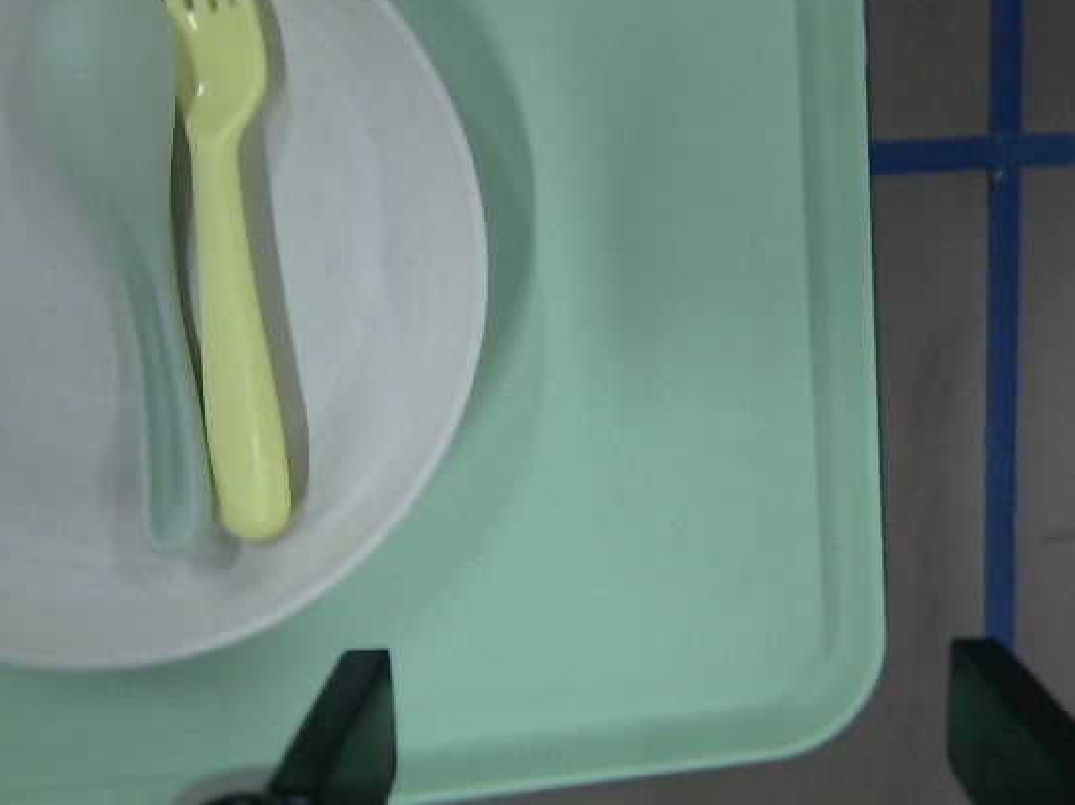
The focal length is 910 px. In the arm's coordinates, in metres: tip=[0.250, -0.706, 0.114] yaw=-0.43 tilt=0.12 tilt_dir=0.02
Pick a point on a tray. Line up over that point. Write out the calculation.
Tray: at (692, 355)
Spot straight below the gripper: (600, 513)
Error right in the picture: about 0.027 m
Error up in the picture: about 0.046 m
Picture right, in the arm's axes = (cos(yaw), sin(yaw)) = (cos(-0.43), sin(-0.43)) = (0.909, -0.417)
Picture up, in the arm's axes = (-sin(yaw), cos(yaw)) = (0.417, 0.909)
Move = error right * picture right + error up * picture up = 0.027 * (0.909, -0.417) + 0.046 * (0.417, 0.909) = (0.044, 0.031) m
Goal = tip + move = (0.250, -0.706) + (0.044, 0.031) = (0.294, -0.675) m
Distance to move = sqrt(0.044^2 + 0.031^2) = 0.054 m
Lined up already (within 0.02 m)? 0.054 >= 0.02, so no
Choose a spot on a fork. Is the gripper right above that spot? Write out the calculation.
Fork: at (229, 254)
Spot straight below the gripper: (600, 513)
Error right in the picture: about -0.099 m
Error up in the picture: about 0.077 m
Picture right, in the arm's axes = (cos(yaw), sin(yaw)) = (cos(-0.43), sin(-0.43)) = (0.909, -0.417)
Picture up, in the arm's axes = (-sin(yaw), cos(yaw)) = (0.417, 0.909)
Move = error right * picture right + error up * picture up = -0.099 * (0.909, -0.417) + 0.077 * (0.417, 0.909) = (-0.058, 0.111) m
Goal = tip + move = (0.250, -0.706) + (-0.058, 0.111) = (0.192, -0.595) m
Distance to move = sqrt((-0.058)^2 + 0.111^2) = 0.125 m
Lined up (within 0.02 m)? 0.125 >= 0.02, so no
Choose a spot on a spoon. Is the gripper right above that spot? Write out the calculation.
Spoon: at (123, 156)
Spot straight below the gripper: (600, 513)
Error right in the picture: about -0.123 m
Error up in the picture: about 0.103 m
Picture right, in the arm's axes = (cos(yaw), sin(yaw)) = (cos(-0.43), sin(-0.43)) = (0.909, -0.417)
Picture up, in the arm's axes = (-sin(yaw), cos(yaw)) = (0.417, 0.909)
Move = error right * picture right + error up * picture up = -0.123 * (0.909, -0.417) + 0.103 * (0.417, 0.909) = (-0.069, 0.145) m
Goal = tip + move = (0.250, -0.706) + (-0.069, 0.145) = (0.181, -0.561) m
Distance to move = sqrt((-0.069)^2 + 0.145^2) = 0.161 m
Lined up (within 0.02 m)? 0.161 >= 0.02, so no
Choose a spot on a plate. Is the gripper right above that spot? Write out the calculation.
Plate: at (367, 313)
Spot straight below the gripper: (600, 513)
Error right in the picture: about -0.065 m
Error up in the picture: about 0.060 m
Picture right, in the arm's axes = (cos(yaw), sin(yaw)) = (cos(-0.43), sin(-0.43)) = (0.909, -0.417)
Picture up, in the arm's axes = (-sin(yaw), cos(yaw)) = (0.417, 0.909)
Move = error right * picture right + error up * picture up = -0.065 * (0.909, -0.417) + 0.060 * (0.417, 0.909) = (-0.034, 0.082) m
Goal = tip + move = (0.250, -0.706) + (-0.034, 0.082) = (0.216, -0.624) m
Distance to move = sqrt((-0.034)^2 + 0.082^2) = 0.089 m
Lined up (within 0.02 m)? 0.089 >= 0.02, so no
